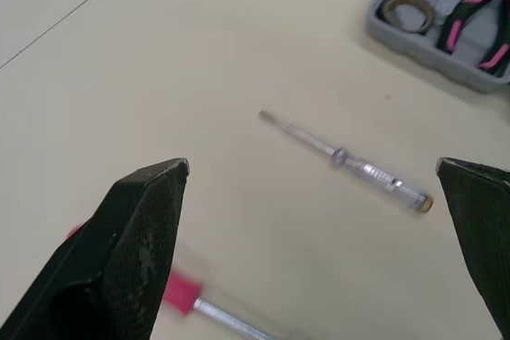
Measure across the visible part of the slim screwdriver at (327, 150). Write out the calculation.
True span ≈ 13.4 cm
Edge pixels: (259, 112), (430, 207)
Span in the image = √((430 - 259)² + (207 - 112)²) = 196 px
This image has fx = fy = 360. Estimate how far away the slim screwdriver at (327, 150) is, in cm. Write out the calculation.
Depth = focal length · true span / span in the image = 360 · 13.4 / 196 = 24.6 cm
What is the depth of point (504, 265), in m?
0.07
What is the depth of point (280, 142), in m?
0.26
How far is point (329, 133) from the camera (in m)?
0.26
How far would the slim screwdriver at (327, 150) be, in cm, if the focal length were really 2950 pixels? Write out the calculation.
Depth = focal length · true span / span in the image = 2950 · 13.4 / 196 = 201.7 cm
